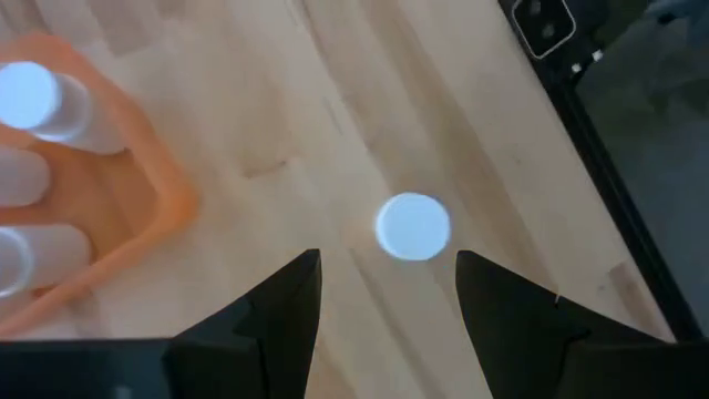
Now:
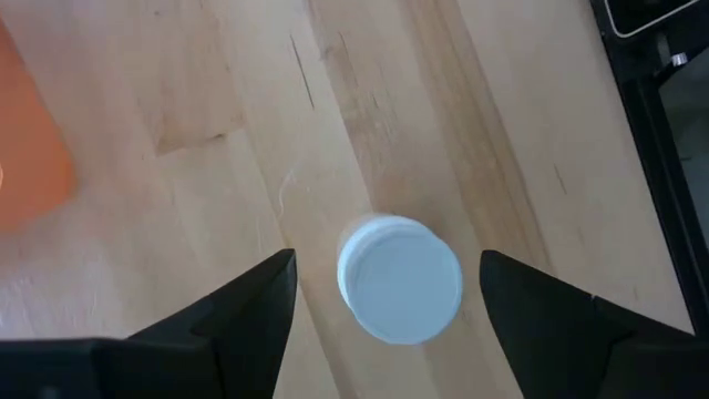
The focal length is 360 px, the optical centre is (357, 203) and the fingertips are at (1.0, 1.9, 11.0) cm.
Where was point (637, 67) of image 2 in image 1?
[556, 76]
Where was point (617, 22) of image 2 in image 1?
[533, 48]
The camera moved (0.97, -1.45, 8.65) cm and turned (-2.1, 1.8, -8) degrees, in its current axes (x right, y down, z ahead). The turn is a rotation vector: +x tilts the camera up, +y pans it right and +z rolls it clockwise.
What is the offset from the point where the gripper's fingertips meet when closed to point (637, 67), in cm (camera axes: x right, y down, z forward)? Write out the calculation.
Match in image 1: (556, 76)
Lens distortion: small
Without the rotation = (556, 76) rotated by (2.1, -1.8, 8) degrees = (560, 92)
Shift in x = 560 - 637 = -77 px
Pixels from centre = 560 - 357 = 203 px
Depth = (focal length · move right - pixels from centre · move ahead) / shift = (360 · 0.97 - 203 · 8.65) / (-77) = (349.2 - 1755.95) / (-77) = -1406.75 / (-77) = 18.3 cm
Right of the camera ≈ 14.5 cm
Down from the camera ≈ -7.0 cm
Offset = (right, down, depth) - fingertips = (14.5, -7.0, 18.3) - (1.0, 1.9, 11.0) = (13.5, -8.9, 7.3) cm
Between the fingers? no
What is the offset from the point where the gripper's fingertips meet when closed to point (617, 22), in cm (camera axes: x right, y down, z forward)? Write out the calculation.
Match in image 1: (533, 48)
Lens distortion: small
Without the rotation = (533, 48) rotated by (2.1, -1.8, 8) degrees = (542, 60)
Shift in x = 542 - 617 = -75 px
Pixels from centre = 542 - 357 = 185 px
Depth = (focal length · move right - pixels from centre · move ahead) / shift = (360 · 0.97 - 185 · 8.65) / (-75) = (349.2 - 1600.25) / (-75) = -1251.05 / (-75) = 16.7 cm
Right of the camera ≈ 12.2 cm
Down from the camera ≈ -8.5 cm
Offset = (right, down, depth) - fingertips = (12.2, -8.5, 16.7) - (1.0, 1.9, 11.0) = (11.2, -10.4, 5.7) cm
Between the fingers? no
